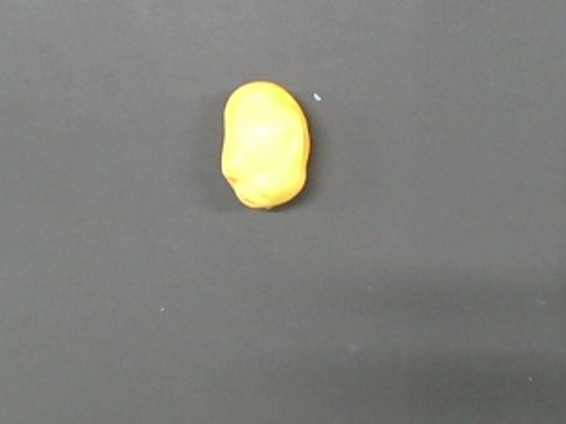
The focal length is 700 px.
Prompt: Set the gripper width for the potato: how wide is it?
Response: Around 6.5 cm

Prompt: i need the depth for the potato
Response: Around 50.4 cm

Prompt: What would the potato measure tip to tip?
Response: Around 9.3 cm

